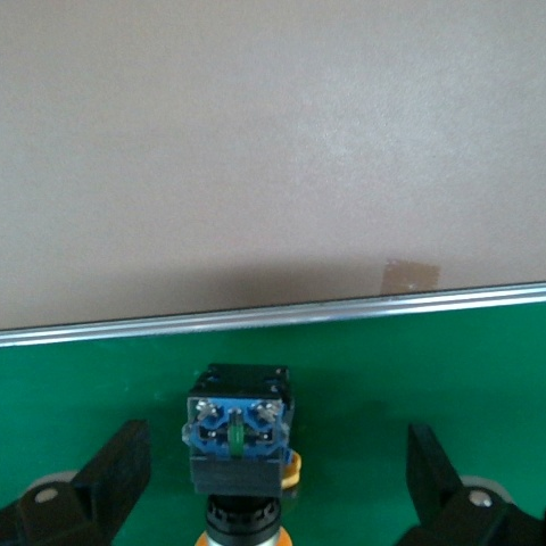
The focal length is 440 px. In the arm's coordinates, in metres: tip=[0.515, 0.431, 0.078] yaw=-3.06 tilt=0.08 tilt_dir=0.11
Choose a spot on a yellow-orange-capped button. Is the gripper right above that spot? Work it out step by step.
Yellow-orange-capped button: pixel (238, 437)
Going straight down, the gripper lands at: (282, 435)
Gap right in the picture: about -0.011 m
Gap up in the picture: about 0.011 m
Picture right, in the arm's axes = (cos(yaw), sin(yaw)) = (cos(-3.06), sin(-3.06)) = (-0.997, -0.082)
Picture up, in the arm's axes = (-sin(yaw), cos(yaw)) = (0.082, -0.997)
Move = gap right * picture right + gap up * picture up = -0.011 * (-0.997, -0.082) + 0.011 * (0.082, -0.997) = (0.012, -0.010) m
New position = tip + move = (0.515, 0.431) + (0.012, -0.010) = (0.527, 0.421) m
Length of the move = sqrt(0.012^2 + (-0.010)^2) = 0.016 m
Lined up (within 0.02 m)? 0.016 < 0.02, so yes
